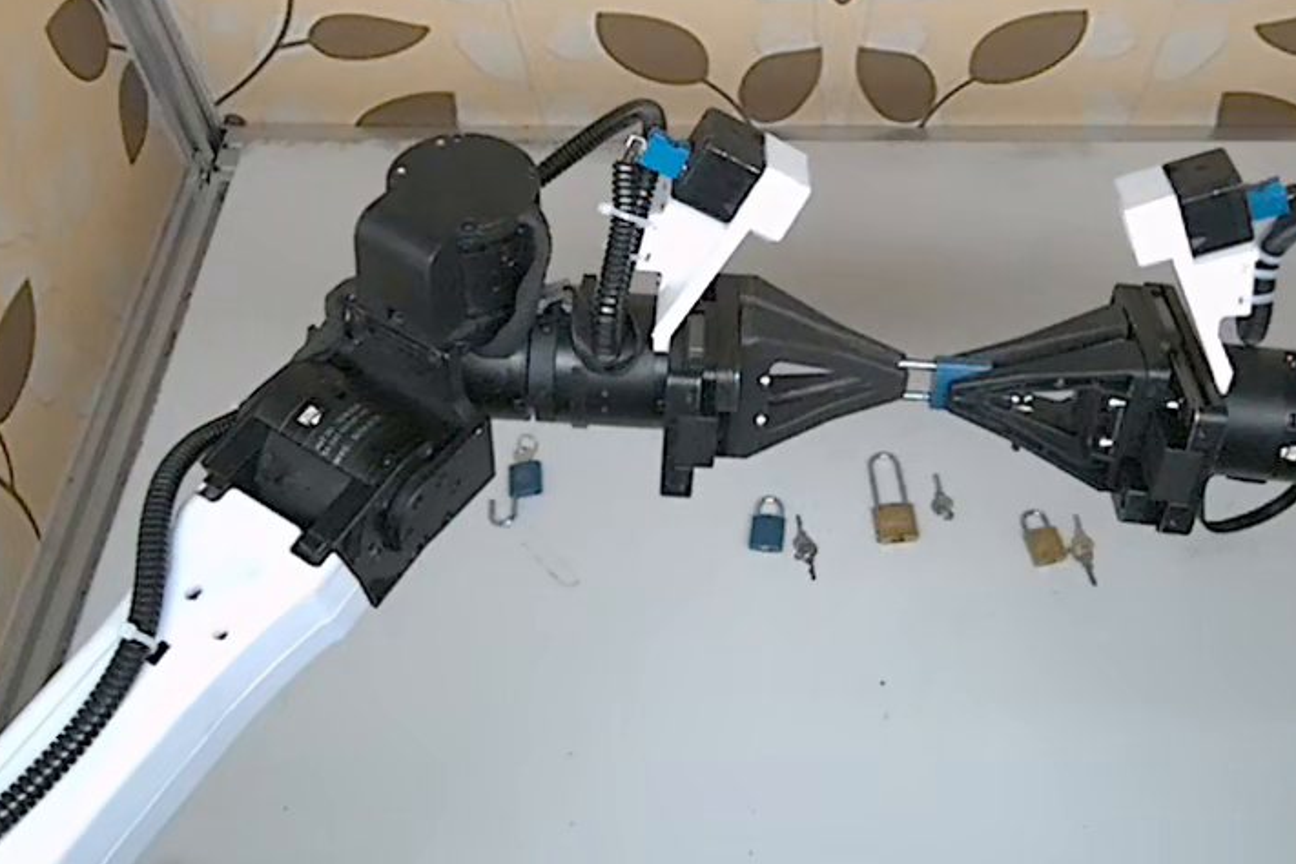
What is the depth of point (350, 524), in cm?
46.9
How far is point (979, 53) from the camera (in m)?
1.20
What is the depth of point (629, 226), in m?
0.52
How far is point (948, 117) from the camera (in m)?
1.25
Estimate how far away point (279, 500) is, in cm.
47.8
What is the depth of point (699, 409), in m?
0.52
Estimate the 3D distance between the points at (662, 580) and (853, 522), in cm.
14.5
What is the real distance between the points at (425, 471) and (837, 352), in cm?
17.0
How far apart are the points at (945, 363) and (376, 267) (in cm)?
23.7
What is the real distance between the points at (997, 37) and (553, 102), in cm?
41.0
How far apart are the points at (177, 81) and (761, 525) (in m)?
0.68
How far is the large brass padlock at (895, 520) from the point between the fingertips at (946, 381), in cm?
42.2
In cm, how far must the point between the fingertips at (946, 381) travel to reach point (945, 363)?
0.9
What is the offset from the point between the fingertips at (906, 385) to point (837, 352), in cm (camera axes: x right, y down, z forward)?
-3.1, -1.5, -1.8
